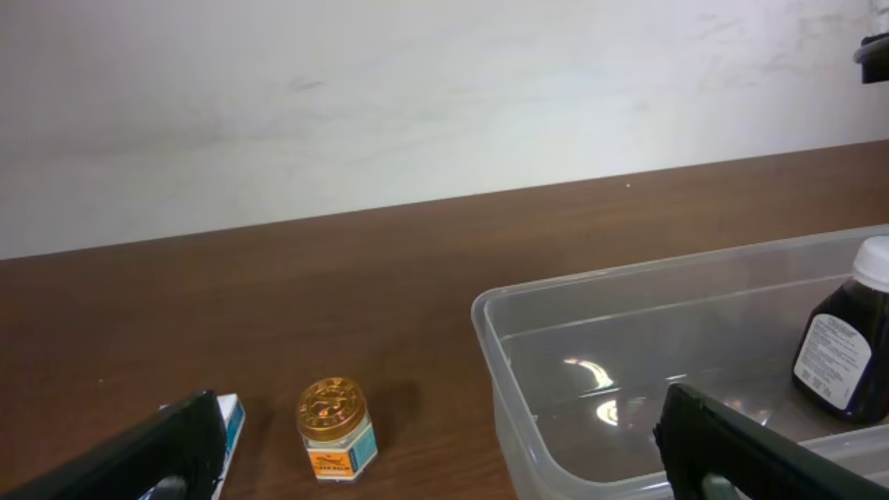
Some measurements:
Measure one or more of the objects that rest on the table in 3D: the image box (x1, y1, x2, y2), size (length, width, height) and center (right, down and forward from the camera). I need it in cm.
small jar with gold lid: [296, 378, 378, 481], [4.0, 3.1, 5.3], [-6.1, 11.0, 26.6] cm

